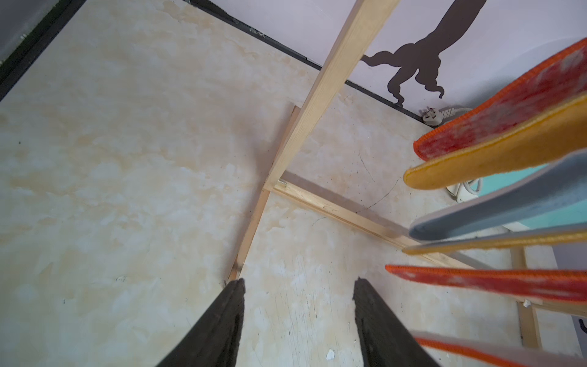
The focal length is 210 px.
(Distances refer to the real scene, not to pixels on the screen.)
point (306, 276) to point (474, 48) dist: 0.49 meters
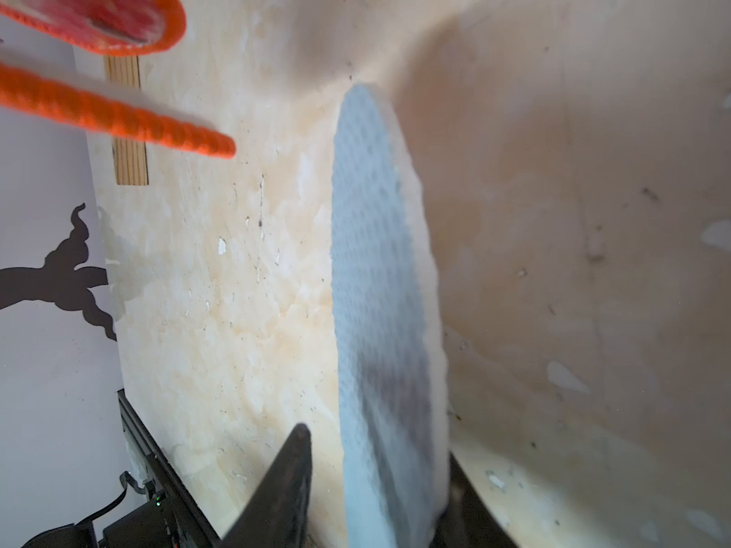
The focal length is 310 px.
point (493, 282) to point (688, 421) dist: 0.05 meters
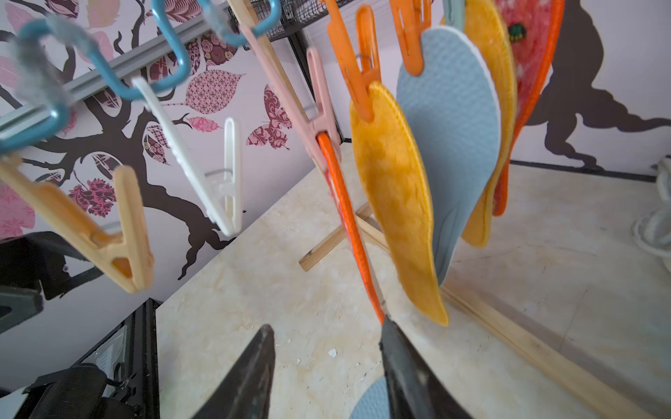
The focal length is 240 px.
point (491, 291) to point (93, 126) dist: 0.78 meters
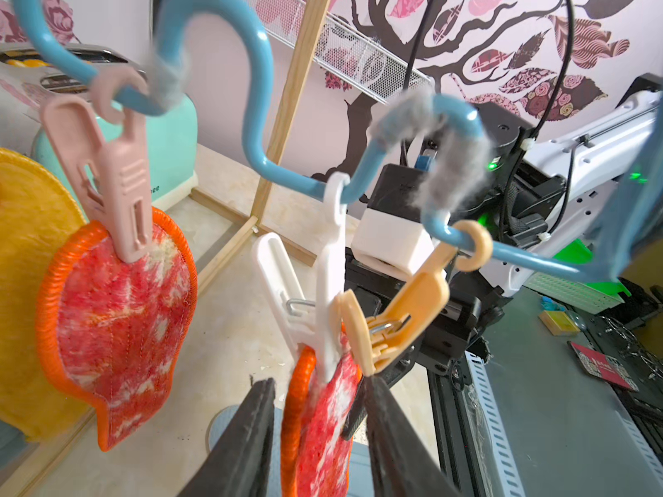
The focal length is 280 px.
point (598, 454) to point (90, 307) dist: 0.79 meters
